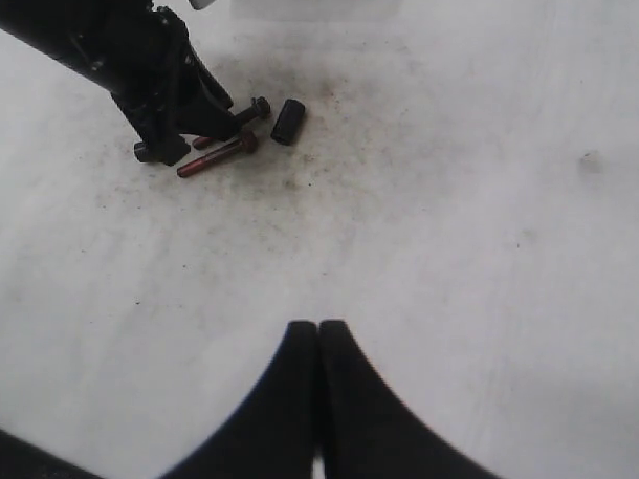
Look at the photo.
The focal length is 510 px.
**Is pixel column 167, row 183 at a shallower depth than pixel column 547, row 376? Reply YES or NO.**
NO

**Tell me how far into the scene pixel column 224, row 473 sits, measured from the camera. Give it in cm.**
6.3

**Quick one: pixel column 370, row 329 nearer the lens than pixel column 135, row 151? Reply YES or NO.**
YES

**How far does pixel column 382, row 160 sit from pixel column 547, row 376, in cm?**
18.4

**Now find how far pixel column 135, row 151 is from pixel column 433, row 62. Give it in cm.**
26.2

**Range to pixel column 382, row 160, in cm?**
39.1

